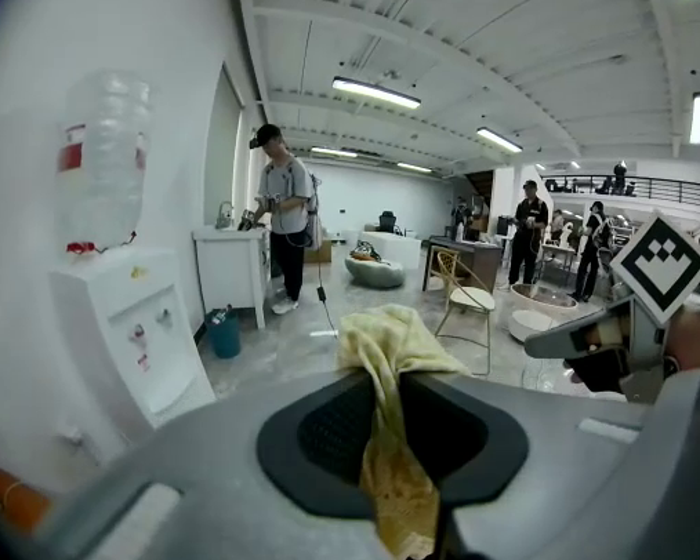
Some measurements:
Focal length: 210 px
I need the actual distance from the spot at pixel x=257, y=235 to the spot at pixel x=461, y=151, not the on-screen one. 502 cm
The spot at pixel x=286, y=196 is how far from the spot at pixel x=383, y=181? 438 cm
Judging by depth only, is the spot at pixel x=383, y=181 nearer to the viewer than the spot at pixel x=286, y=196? No
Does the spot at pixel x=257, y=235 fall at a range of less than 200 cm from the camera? Yes
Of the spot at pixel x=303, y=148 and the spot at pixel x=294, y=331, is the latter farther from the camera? No
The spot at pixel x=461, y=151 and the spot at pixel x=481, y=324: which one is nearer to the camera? The spot at pixel x=481, y=324
